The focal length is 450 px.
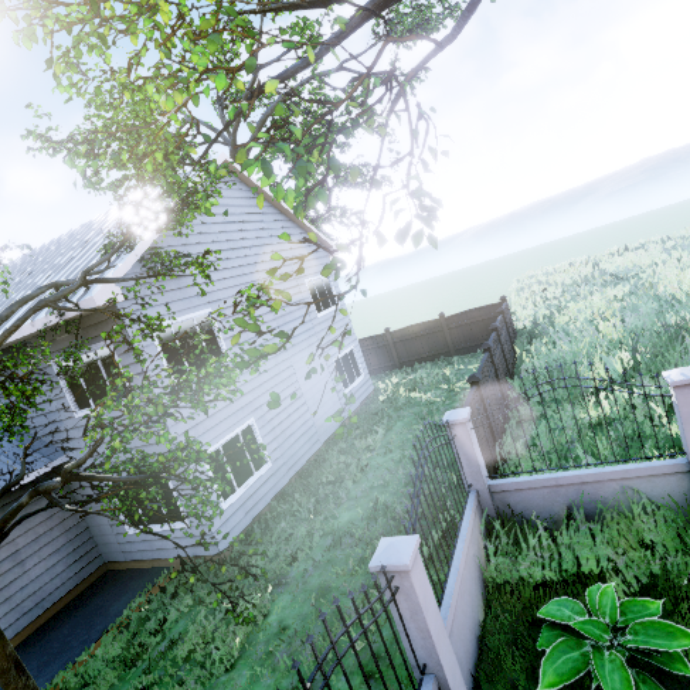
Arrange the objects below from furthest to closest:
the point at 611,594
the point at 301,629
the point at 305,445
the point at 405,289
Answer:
the point at 405,289
the point at 305,445
the point at 301,629
the point at 611,594

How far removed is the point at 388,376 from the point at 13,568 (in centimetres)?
1434

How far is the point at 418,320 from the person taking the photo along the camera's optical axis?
120 feet

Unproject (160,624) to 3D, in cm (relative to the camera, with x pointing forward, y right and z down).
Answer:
(893, -343, 525)

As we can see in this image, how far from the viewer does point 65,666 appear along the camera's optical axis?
336 inches

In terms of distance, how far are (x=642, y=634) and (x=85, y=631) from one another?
32.9 ft

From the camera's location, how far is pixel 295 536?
10.1 meters

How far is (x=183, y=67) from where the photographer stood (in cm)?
499

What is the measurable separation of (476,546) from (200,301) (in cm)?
825

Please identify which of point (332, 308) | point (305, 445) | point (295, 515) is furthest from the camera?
point (332, 308)

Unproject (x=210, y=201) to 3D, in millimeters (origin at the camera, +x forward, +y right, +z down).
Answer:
(5341, -1539, -1666)

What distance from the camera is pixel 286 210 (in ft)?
51.2

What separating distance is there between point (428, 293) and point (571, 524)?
48835 millimetres

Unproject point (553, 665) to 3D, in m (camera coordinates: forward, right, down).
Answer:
(4.98, 2.33, 3.56)

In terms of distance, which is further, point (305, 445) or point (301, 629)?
point (305, 445)

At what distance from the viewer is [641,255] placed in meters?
26.3

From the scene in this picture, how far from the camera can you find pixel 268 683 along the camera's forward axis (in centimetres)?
655

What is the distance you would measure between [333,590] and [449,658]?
3.31 meters

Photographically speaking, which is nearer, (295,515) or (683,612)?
(683,612)

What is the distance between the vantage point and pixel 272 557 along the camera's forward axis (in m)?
9.65

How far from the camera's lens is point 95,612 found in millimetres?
10152

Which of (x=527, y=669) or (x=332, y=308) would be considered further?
(x=332, y=308)

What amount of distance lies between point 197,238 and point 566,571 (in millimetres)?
10640
